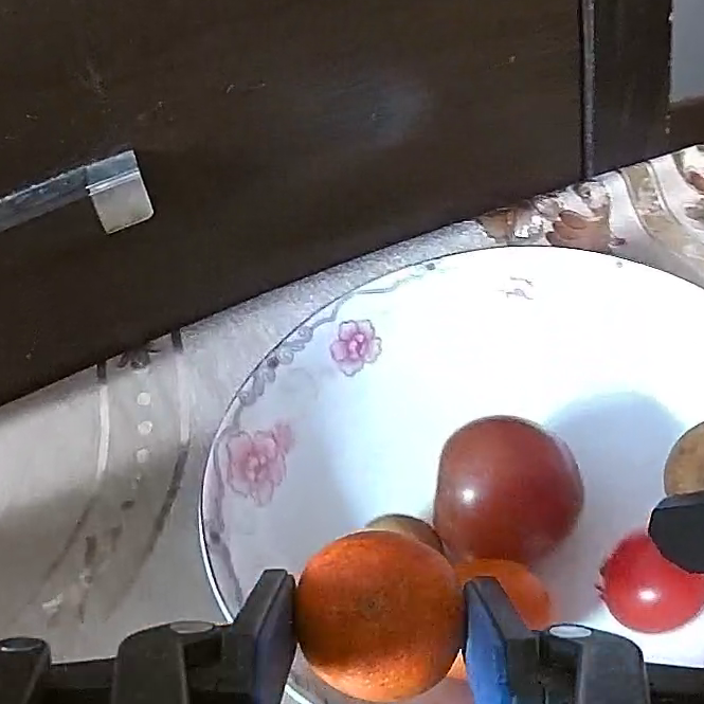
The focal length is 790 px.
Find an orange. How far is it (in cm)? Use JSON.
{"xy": [381, 621], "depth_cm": 13.8}
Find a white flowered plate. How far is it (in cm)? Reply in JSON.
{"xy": [611, 354], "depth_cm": 26.6}
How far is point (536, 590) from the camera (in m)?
0.19
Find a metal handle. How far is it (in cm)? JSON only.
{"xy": [116, 191], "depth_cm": 24.2}
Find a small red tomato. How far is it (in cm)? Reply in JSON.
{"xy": [646, 592], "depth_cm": 18.9}
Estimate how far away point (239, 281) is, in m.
0.30
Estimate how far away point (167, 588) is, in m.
0.25
